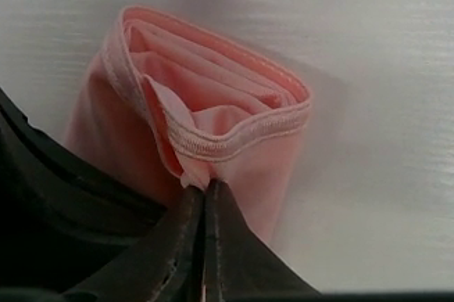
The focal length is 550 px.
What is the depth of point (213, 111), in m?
0.156
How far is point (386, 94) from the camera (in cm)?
17.0
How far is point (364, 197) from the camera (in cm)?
18.2
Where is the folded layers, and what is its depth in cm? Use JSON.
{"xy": [210, 108], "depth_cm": 15.7}
